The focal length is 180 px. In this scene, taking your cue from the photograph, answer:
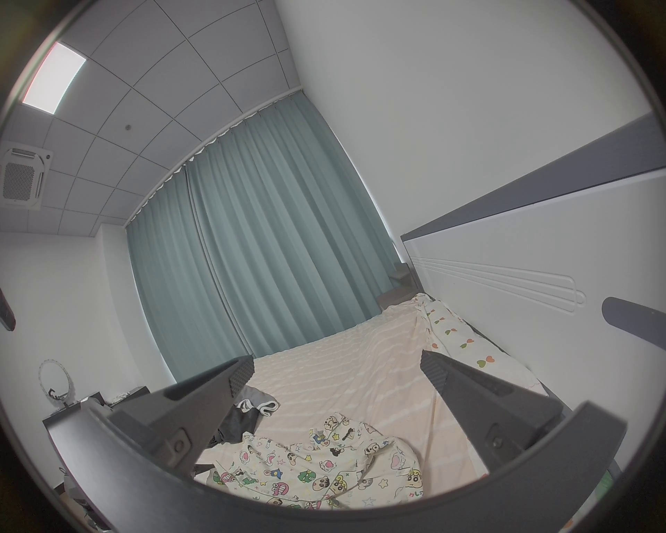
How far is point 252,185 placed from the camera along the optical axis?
1.643m

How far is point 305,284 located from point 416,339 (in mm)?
1180

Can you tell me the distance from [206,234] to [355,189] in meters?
1.604

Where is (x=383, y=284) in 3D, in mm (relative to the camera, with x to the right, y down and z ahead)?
(468, 167, 1615)

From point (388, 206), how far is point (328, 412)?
1225 mm

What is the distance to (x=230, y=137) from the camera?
5.443 feet

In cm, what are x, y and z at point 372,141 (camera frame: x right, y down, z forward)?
(21.1, -65.3, 82.0)

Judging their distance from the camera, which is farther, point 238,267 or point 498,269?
point 238,267

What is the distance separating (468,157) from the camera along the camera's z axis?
0.277 meters

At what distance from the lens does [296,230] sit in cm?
161.9

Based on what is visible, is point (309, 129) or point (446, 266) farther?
point (309, 129)

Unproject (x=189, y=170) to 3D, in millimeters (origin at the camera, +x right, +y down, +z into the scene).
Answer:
(-1787, -1184, 1701)

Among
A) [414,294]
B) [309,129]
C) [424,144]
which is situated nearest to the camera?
[424,144]

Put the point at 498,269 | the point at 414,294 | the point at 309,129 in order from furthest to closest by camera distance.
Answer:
the point at 309,129 → the point at 414,294 → the point at 498,269

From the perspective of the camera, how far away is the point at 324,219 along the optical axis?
1.615m

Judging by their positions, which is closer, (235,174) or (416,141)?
(416,141)

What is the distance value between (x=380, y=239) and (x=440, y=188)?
115.4 centimetres

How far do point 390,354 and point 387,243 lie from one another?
1154mm

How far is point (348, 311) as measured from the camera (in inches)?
63.65

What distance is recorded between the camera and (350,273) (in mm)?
1618

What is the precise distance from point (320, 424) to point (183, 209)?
2.429 meters

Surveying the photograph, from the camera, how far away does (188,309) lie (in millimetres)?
1707

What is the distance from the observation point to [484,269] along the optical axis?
0.371 meters
